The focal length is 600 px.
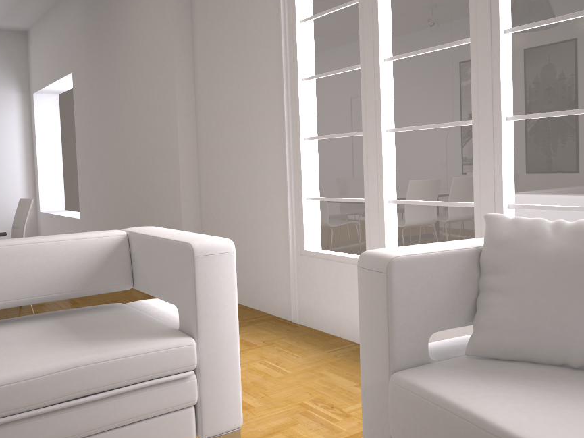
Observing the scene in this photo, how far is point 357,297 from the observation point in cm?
372

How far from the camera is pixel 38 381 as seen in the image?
6.14 feet

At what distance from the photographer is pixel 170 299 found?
2.35m

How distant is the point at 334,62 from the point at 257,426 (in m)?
2.26

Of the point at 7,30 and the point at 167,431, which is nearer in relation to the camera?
the point at 167,431

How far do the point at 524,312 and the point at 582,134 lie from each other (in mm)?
1104

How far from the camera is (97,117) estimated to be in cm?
705

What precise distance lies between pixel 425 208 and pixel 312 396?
3.79ft

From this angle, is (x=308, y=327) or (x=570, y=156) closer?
(x=570, y=156)

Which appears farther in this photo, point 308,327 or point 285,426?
point 308,327

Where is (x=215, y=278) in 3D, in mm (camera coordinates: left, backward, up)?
(281, -2218, -218)

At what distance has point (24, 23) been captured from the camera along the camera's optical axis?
9.23 m

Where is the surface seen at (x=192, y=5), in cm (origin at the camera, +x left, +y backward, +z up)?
(88, -522, 189)

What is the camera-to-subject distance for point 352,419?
2652 millimetres

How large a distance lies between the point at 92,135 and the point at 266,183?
3.65m

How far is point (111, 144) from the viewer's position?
671cm

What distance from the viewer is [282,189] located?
4.30m

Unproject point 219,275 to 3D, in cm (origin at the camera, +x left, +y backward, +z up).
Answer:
(27, -222, -21)

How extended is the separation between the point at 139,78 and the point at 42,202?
489 centimetres

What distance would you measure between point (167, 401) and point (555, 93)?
203 cm

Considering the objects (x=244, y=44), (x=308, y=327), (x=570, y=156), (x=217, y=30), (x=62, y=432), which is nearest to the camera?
(x=62, y=432)

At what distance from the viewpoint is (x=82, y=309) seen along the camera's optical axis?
2656 mm

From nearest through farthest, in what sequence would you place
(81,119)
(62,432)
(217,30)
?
(62,432), (217,30), (81,119)
